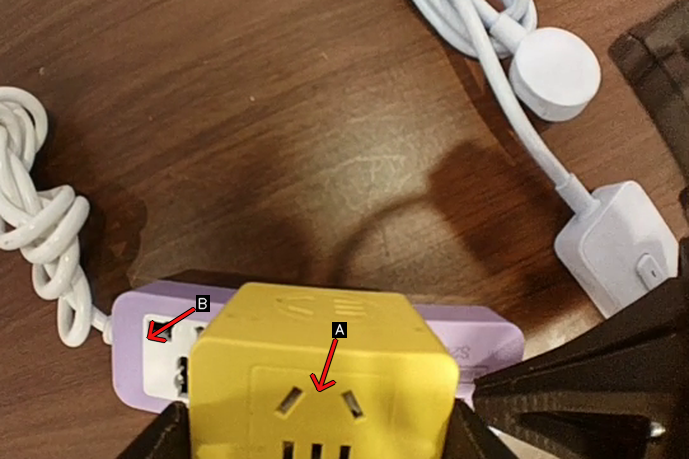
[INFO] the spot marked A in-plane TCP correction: 0.1 cm to the right, 1.6 cm up
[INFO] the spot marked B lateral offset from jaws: 6.3 cm to the left
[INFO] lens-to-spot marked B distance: 14.9 cm
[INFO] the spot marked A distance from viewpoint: 8.5 cm
